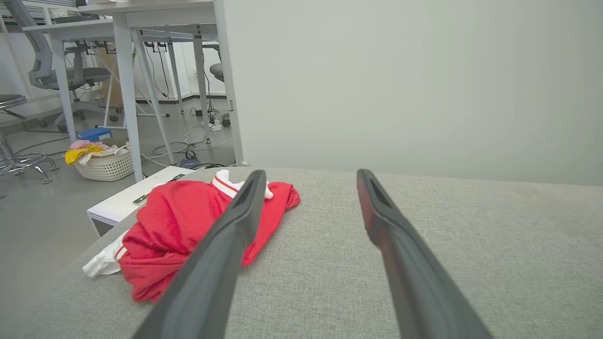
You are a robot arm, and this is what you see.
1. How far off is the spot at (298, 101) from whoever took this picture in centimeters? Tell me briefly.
Looks like 67.6 cm.
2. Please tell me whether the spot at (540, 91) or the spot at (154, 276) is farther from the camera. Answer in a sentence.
The spot at (540, 91) is deeper.
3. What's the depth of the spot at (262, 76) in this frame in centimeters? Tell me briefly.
Estimated at 66.4 cm.
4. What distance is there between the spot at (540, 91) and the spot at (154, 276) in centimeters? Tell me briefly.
Just about 86.3 cm.
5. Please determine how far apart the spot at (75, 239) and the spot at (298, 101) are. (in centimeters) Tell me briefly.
Estimated: 95.0 cm.
